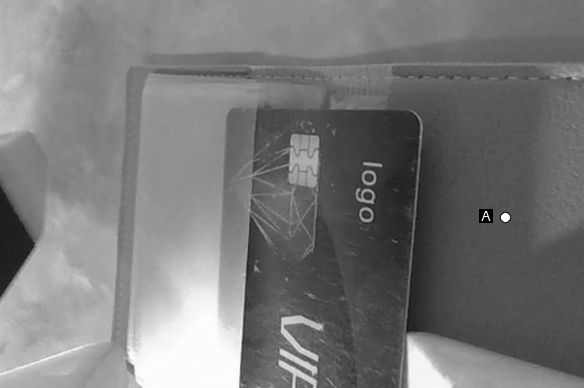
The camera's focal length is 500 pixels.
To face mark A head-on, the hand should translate 1.7 in to the right and 1.1 in up.
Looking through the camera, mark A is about 3.4 in away.
